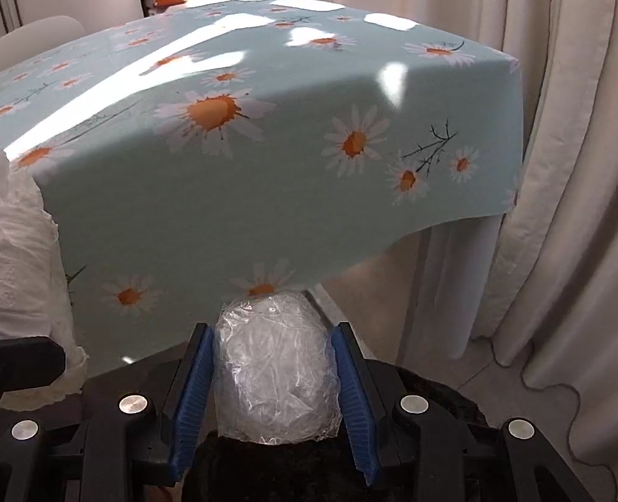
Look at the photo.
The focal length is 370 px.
Q1. What's the camera's distance to the spot at pixel [254, 281]?
A1. 27.4 cm.

Q2. I'd like the distance from the camera to the spot at pixel [457, 290].
A2. 45.9 cm.

Q3. Tell me the distance from the camera to the spot at pixel [280, 132].
A3. 20.7 cm.

Q4. how far is it the spot at pixel [351, 202] to the spot at pixel [280, 132]
A4. 8.9 cm.

Q5. Give an estimate of the distance between the spot at pixel [457, 290] and the spot at pixel [123, 166].
A5. 41.9 cm.

